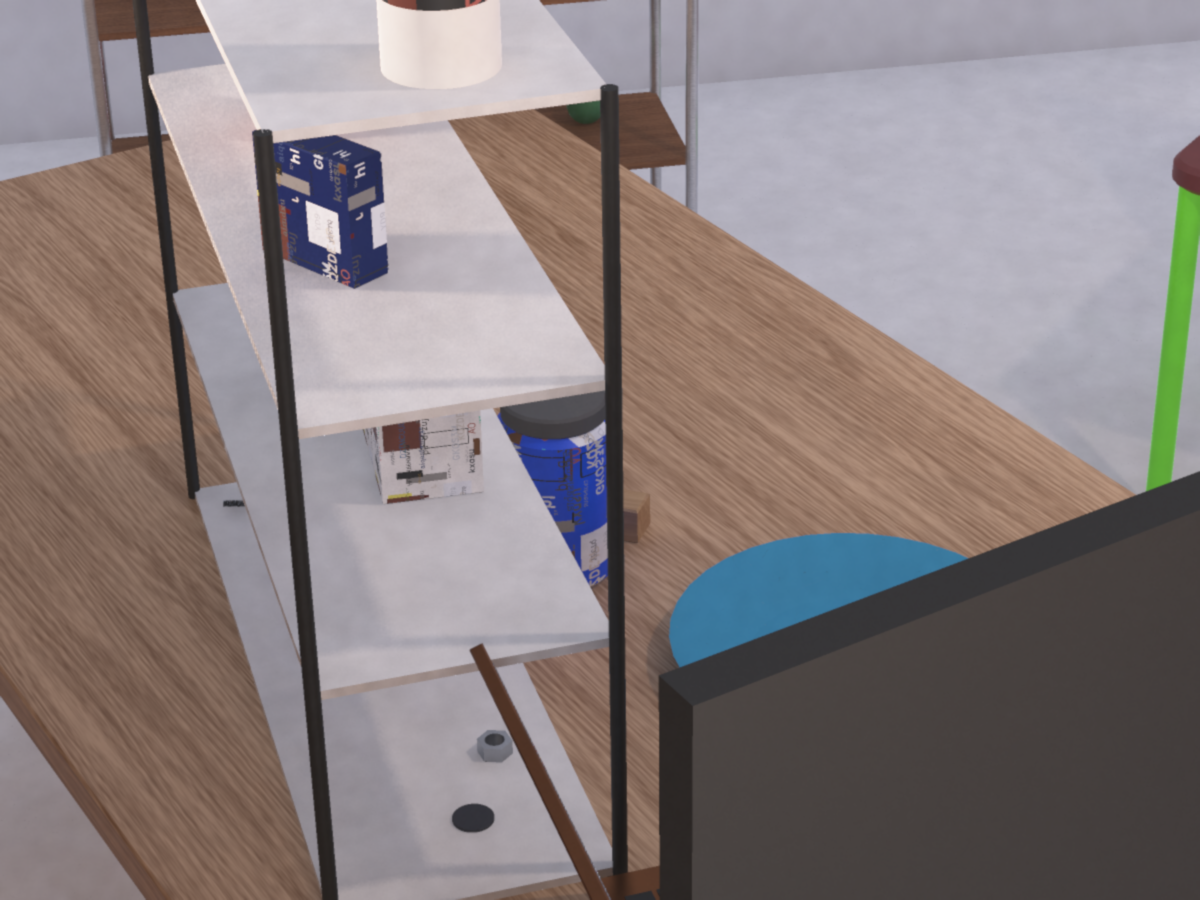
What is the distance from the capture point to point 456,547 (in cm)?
148.1

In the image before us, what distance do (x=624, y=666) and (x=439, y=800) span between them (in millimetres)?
193

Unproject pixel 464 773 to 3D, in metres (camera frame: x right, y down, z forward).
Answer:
(-0.083, 0.198, 1.559)

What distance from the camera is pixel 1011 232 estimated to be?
3662mm

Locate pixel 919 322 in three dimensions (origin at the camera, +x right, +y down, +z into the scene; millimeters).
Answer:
(429, -171, 3427)

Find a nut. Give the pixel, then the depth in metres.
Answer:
[494,746], 1.565 metres

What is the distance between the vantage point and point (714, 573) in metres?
1.716

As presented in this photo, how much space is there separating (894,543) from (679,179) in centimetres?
214.6

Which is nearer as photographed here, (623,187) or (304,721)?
(304,721)

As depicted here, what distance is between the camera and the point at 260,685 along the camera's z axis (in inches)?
64.64

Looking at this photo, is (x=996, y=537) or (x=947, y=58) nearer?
(x=996, y=537)

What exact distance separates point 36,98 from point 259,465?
2.548 m

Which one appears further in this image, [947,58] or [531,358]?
[947,58]

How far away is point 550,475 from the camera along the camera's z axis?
1683 mm

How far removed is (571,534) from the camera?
67.25 inches

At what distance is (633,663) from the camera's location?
65.63 inches

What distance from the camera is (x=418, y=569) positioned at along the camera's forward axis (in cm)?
146.2

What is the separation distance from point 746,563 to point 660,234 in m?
0.562

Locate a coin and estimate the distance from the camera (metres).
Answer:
[473,818], 1.518 metres
